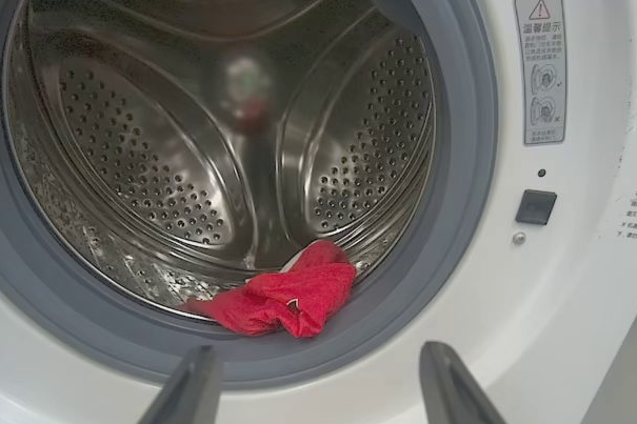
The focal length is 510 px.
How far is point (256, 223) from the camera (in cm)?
69.7
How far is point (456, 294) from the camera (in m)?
0.35
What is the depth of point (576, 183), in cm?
31.3
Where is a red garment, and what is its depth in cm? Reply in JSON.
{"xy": [289, 300], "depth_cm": 39.0}
